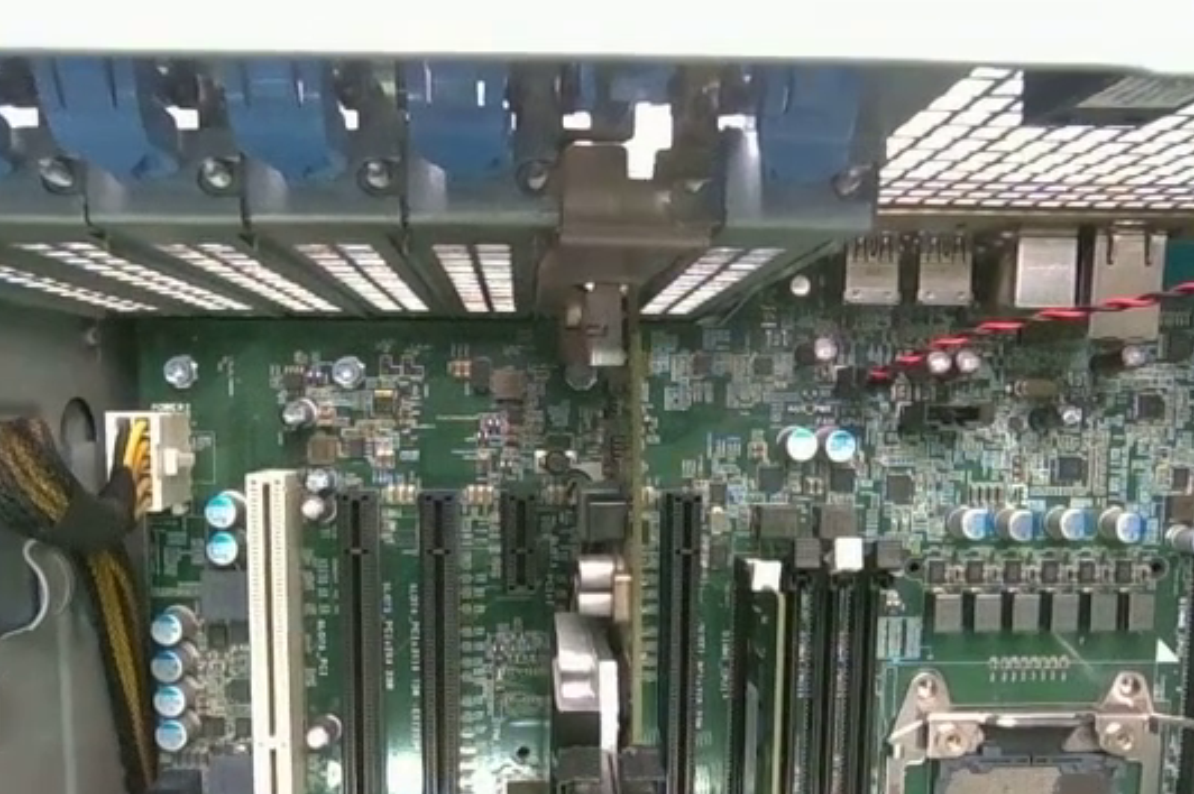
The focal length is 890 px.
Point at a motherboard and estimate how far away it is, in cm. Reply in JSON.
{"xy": [901, 559], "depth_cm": 23.2}
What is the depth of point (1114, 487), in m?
0.23
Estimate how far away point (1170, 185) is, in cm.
16.8
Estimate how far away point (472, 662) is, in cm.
23.1
